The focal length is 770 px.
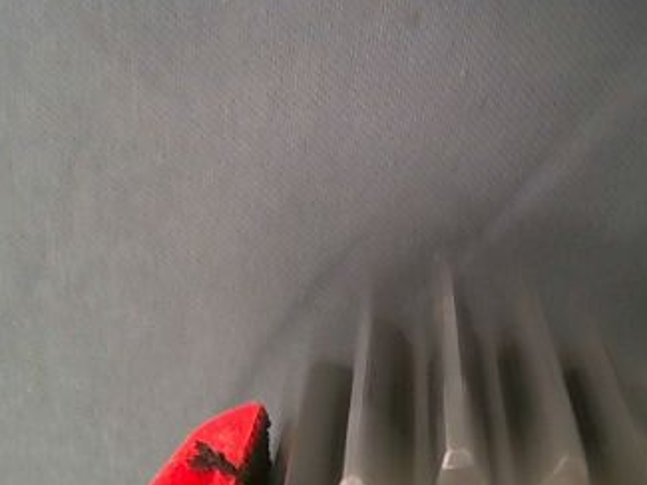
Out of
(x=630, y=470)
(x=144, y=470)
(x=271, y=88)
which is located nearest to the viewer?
(x=630, y=470)

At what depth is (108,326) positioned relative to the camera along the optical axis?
15.8cm

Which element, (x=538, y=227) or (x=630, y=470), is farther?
(x=538, y=227)

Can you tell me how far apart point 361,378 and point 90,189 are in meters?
0.08

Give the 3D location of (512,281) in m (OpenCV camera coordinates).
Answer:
(0.036, 0.007, 0.144)

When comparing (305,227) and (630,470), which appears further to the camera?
(305,227)

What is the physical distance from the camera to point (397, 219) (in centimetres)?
14.1

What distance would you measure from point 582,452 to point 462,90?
0.239ft

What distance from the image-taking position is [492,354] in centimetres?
9.3

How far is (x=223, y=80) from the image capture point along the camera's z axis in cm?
13.2

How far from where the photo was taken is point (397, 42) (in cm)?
12.6

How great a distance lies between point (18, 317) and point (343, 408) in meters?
0.09

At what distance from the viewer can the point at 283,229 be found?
5.71 inches

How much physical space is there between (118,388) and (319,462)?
9.3cm

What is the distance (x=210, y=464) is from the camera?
0.08m

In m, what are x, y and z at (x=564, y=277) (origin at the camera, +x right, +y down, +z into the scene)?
(0.046, 0.007, 0.142)

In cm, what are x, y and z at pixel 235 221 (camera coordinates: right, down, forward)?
(-1.6, -0.4, 14.5)

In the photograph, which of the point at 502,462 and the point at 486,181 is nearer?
the point at 502,462

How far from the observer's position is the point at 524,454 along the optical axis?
0.08m

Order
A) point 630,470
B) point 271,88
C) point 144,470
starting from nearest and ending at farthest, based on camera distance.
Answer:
point 630,470 → point 271,88 → point 144,470

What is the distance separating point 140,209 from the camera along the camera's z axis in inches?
5.72

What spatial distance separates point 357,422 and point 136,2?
0.265ft

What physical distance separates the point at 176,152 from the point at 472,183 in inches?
2.10
